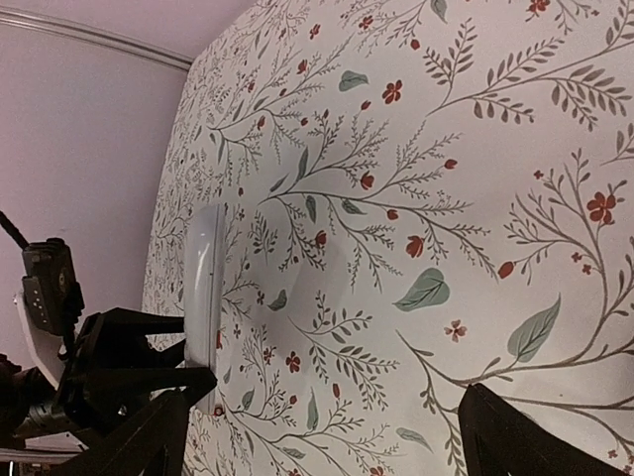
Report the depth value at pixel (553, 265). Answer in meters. Roughly 0.117 m.
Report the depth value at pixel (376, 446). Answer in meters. Roughly 0.170 m.
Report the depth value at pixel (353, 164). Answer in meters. Roughly 0.220 m.
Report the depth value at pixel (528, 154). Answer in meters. Roughly 0.131 m.
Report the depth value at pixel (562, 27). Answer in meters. Roughly 0.114 m.
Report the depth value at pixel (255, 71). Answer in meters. Roughly 0.371 m.
